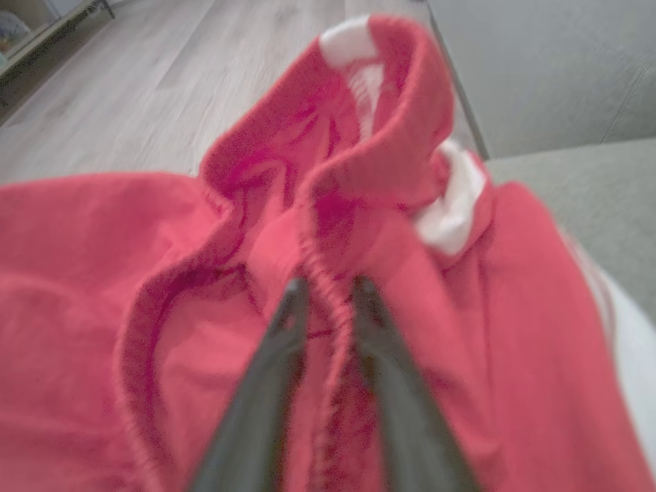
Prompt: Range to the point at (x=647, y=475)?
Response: 6.7 cm

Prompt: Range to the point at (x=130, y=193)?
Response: 13.2 cm

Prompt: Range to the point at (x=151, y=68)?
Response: 142.2 cm

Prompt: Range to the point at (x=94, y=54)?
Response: 171.1 cm

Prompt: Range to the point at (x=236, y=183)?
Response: 13.2 cm

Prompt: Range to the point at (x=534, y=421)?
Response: 8.3 cm

